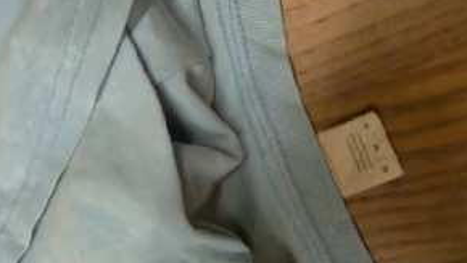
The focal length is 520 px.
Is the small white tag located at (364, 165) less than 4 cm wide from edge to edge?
Yes.

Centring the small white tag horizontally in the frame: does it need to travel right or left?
Left.

